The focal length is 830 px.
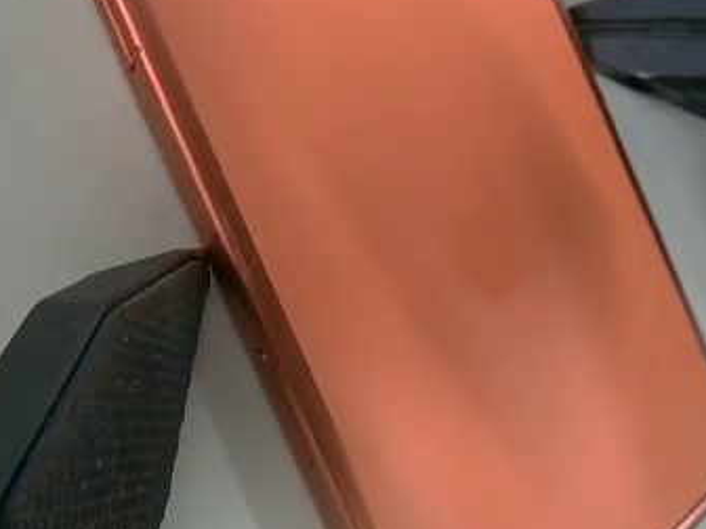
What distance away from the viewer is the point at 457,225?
11.1cm

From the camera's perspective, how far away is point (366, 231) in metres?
0.10

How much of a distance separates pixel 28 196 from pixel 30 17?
0.02 meters

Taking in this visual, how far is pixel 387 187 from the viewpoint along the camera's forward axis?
105 millimetres

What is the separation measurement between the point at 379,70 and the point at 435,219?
21 mm

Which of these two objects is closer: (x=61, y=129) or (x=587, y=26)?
(x=61, y=129)

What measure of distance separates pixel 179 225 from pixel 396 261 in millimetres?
27

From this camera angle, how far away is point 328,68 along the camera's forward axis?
0.10 metres

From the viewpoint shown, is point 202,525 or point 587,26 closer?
point 202,525

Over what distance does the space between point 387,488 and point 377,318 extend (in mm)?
20

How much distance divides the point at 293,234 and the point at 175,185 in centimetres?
1.5

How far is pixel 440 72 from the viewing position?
113 mm

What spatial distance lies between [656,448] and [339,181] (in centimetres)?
6.7

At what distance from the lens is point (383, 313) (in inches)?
4.03

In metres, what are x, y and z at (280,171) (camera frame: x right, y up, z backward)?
(-0.008, 0.011, -0.098)

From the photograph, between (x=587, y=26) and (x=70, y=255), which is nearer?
(x=70, y=255)

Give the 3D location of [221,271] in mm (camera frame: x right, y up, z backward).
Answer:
(-15, -1, -100)

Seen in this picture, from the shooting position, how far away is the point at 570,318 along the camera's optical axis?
0.12 meters

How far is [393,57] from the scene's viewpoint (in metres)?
0.11

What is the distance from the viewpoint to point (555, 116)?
4.92 inches

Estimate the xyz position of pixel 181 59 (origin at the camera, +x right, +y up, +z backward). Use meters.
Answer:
(-0.019, 0.024, -0.095)
